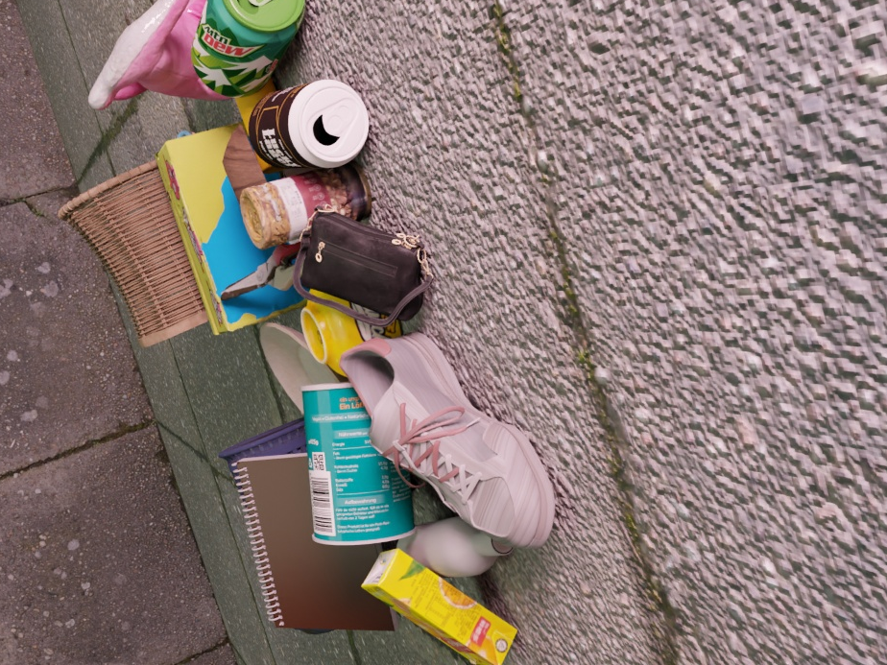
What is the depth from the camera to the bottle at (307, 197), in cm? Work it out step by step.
Edge pixels: (297, 174), (298, 243)
Actual size across the view: about 7.0 cm
Apparent size = sqrt((298 - 297)^2 + (243 - 174)^2) = 69 px
Focal length: about 880 px
Distance = focal length * actual size / apparent size = 880 * 7.0 / 69 = 89.3 cm
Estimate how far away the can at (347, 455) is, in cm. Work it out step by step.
Edge pixels: (346, 382), (360, 544)
Actual size across the view: about 15.4 cm
Apparent size = sqrt((360 - 346)^2 + (544 - 382)^2) = 163 px
Distance = focal length * actual size / apparent size = 880 * 15.4 / 163 = 83.1 cm
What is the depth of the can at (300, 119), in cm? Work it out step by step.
Edge pixels: (247, 124), (369, 124)
Actual size across the view: about 10.7 cm
Apparent size = 369 - 247 = 122 px
Distance = focal length * actual size / apparent size = 880 * 10.7 / 122 = 77.2 cm
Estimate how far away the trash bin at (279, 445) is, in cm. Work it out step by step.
Edge pixels: (286, 422), (311, 634)
Actual size across the view: about 27.0 cm
Apparent size = sqrt((311 - 286)^2 + (634 - 422)^2) = 213 px
Distance = focal length * actual size / apparent size = 880 * 27.0 / 213 = 111.5 cm
